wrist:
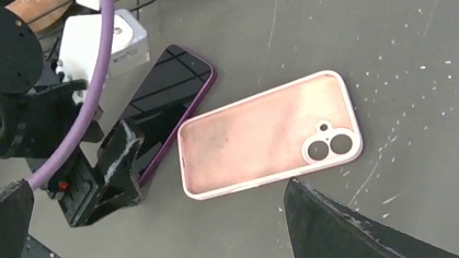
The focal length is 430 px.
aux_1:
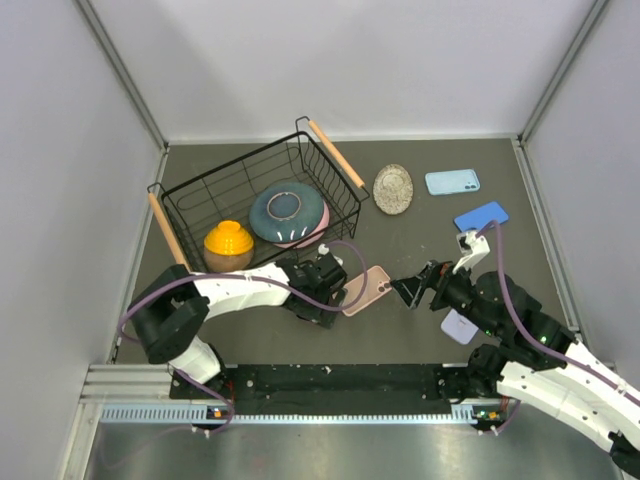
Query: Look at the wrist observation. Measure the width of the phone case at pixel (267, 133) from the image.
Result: approximately 78 millimetres
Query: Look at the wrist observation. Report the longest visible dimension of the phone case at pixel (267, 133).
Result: approximately 154 millimetres
